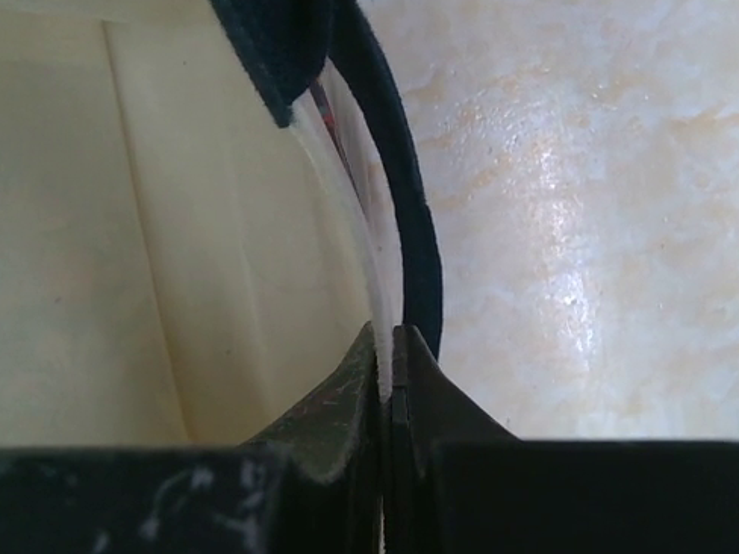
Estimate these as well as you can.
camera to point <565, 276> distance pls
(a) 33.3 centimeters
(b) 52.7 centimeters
a
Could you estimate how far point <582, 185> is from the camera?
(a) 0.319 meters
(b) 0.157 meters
a
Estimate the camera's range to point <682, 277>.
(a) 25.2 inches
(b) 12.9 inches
b
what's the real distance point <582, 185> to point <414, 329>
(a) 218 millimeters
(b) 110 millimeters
a
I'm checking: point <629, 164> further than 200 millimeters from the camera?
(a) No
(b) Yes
b
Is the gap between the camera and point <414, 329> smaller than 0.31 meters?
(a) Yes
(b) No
a
